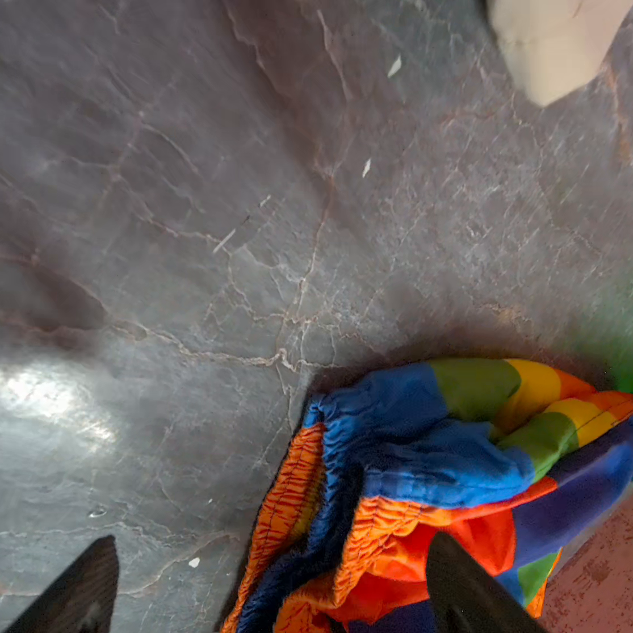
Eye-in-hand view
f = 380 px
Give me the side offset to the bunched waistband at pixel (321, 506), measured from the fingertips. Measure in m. right: 0.024 m
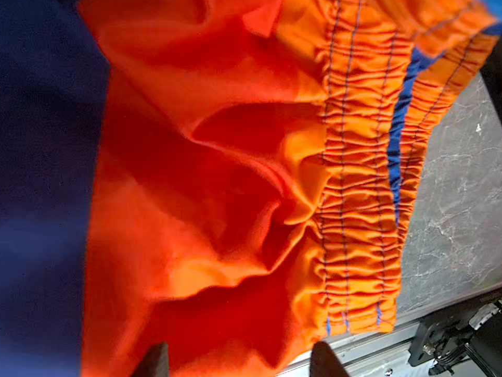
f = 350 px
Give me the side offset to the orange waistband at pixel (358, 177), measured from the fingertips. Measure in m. right: 0.051 m
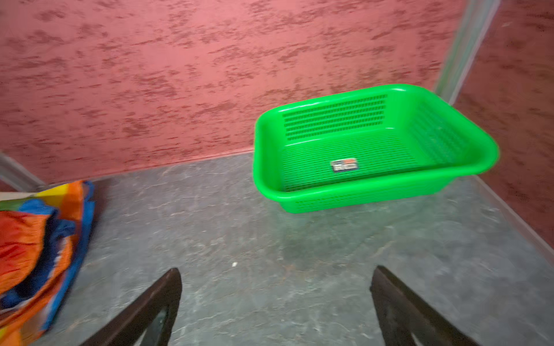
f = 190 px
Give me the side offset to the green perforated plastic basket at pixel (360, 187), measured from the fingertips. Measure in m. right: 0.129 m
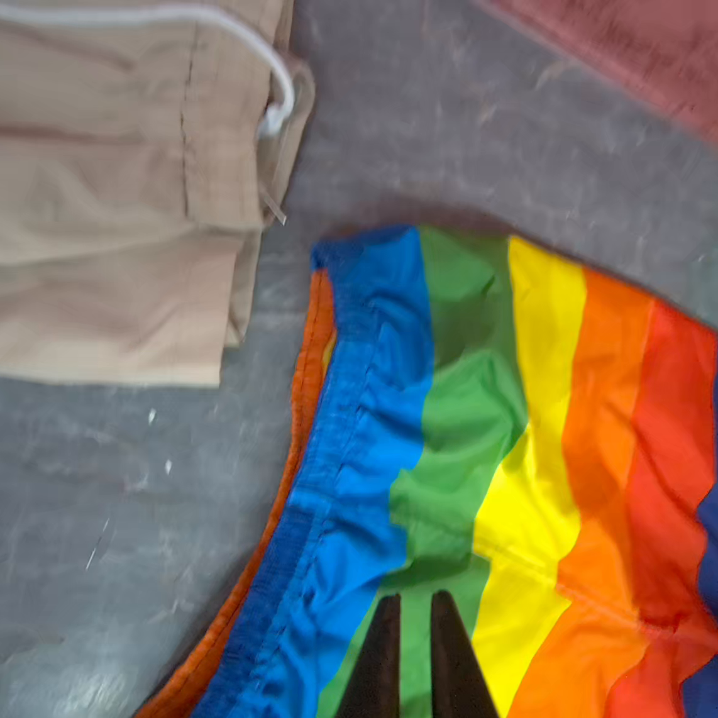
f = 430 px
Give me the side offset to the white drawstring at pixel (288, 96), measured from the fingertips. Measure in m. left: 0.068 m
